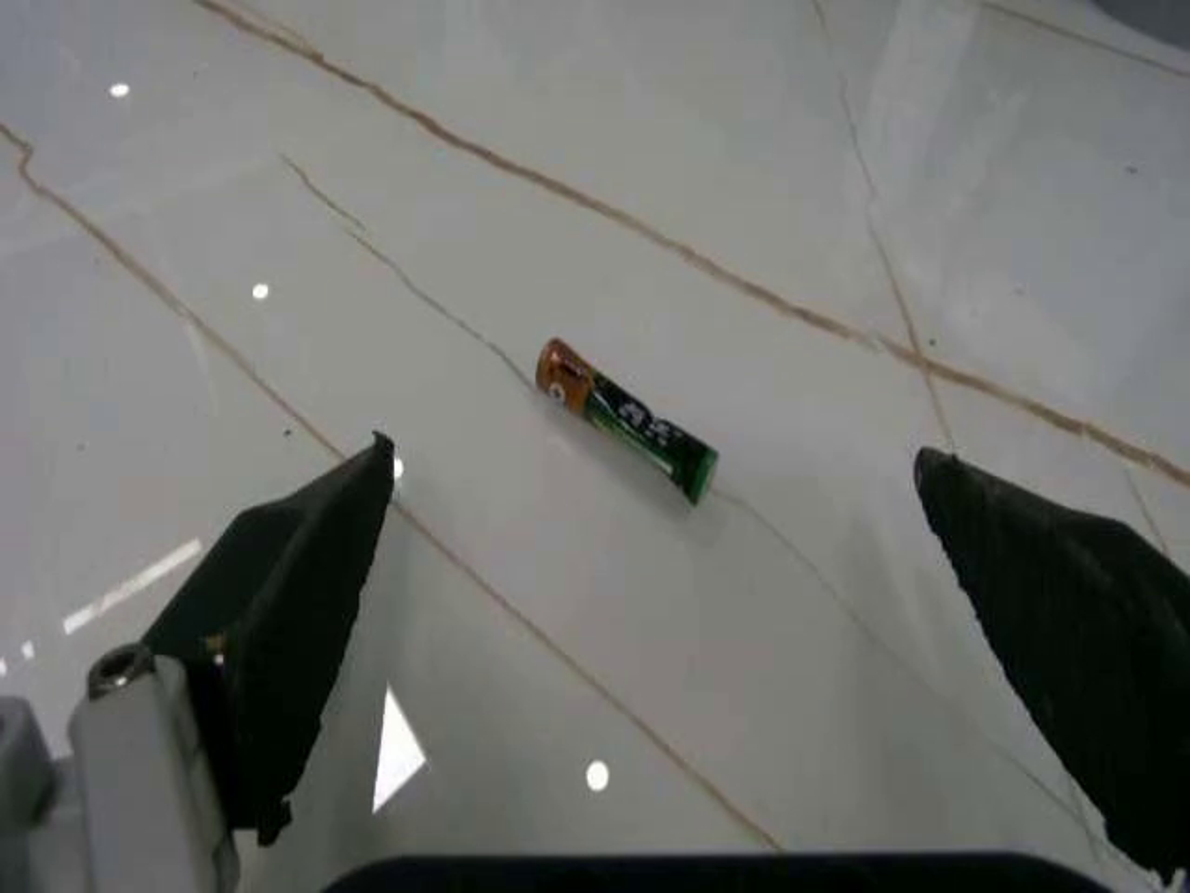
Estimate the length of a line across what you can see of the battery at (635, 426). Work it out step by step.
Real span ≈ 4.4 cm
Edges: (539, 355), (710, 481)
Apparent span = √((710 - 539)² + (481 - 355)²) = 212 px
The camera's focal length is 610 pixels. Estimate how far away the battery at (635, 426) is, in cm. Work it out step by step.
Distance from the camera = focal length · real span / apparent span = 610 · 4.4 / 212 = 12.7 cm
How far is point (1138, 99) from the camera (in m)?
0.27
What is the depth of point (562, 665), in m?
0.11
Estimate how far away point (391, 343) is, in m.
0.15
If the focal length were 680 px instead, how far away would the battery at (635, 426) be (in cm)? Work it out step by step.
Distance from the camera = focal length · real span / apparent span = 680 · 4.4 / 212 = 14.1 cm
